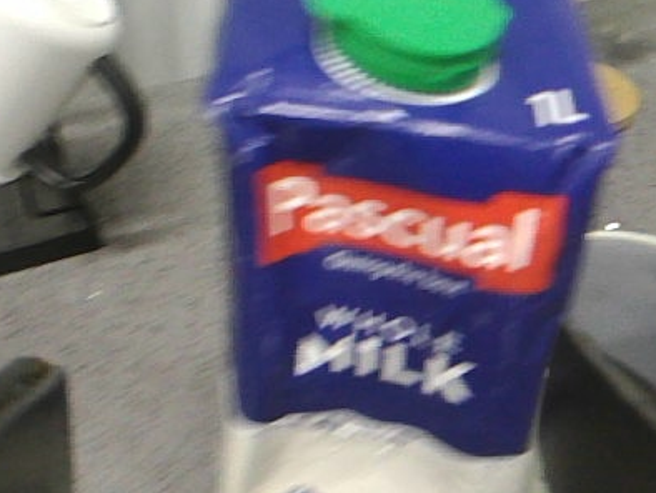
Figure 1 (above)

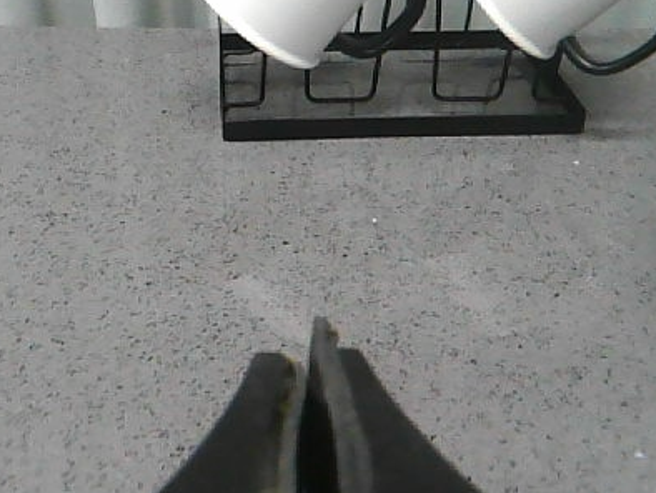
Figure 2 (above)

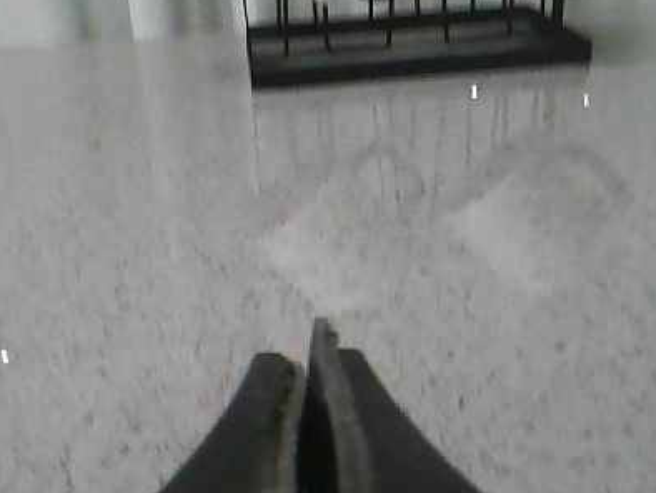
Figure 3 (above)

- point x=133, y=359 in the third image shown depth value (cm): 27.2
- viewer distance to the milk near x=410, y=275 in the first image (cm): 13.3
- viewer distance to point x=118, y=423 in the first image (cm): 32.3
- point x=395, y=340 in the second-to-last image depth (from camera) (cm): 36.8
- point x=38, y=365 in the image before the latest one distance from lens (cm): 34.5
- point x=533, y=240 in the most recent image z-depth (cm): 33.5
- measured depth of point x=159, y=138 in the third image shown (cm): 46.3
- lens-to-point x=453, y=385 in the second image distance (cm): 34.9
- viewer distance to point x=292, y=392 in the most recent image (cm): 9.9
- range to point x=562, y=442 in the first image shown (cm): 11.3
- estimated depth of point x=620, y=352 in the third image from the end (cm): 27.4
